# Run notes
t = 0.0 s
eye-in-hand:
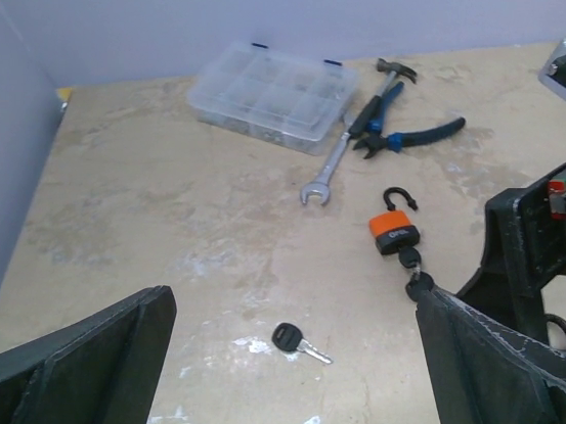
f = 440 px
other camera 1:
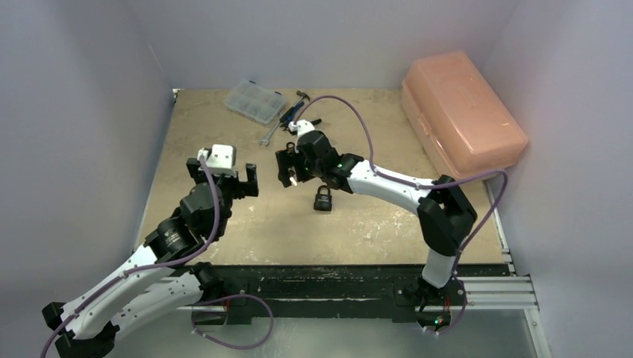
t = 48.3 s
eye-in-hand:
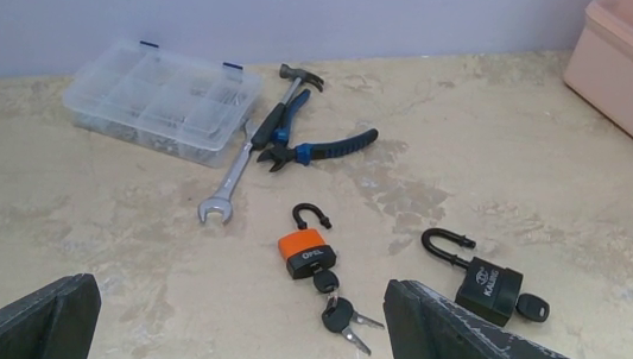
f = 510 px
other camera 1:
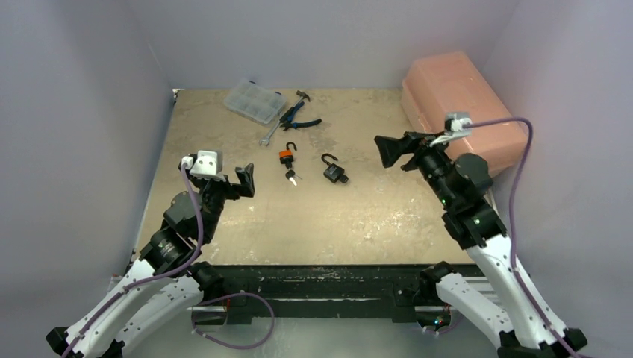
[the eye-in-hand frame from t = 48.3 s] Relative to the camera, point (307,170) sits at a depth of 58.8 cm.
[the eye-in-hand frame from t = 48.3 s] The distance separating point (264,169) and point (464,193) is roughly 22.9 cm.
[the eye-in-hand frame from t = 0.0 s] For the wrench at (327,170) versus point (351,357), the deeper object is the wrench at (327,170).
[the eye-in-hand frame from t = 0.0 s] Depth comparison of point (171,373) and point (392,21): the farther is point (392,21).
